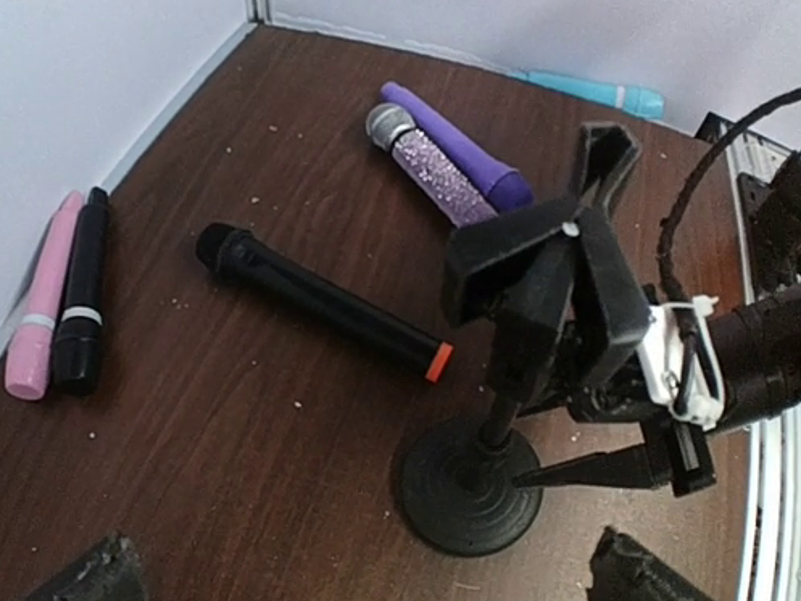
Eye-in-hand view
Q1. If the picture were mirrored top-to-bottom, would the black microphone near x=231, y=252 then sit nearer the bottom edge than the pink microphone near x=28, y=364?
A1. yes

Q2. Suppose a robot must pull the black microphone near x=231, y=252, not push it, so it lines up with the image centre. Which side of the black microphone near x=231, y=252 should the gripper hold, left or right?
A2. right

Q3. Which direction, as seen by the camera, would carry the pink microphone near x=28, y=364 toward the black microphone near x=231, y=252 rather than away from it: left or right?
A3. right

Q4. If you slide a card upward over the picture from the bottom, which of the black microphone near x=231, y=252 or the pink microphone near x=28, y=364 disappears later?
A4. the black microphone

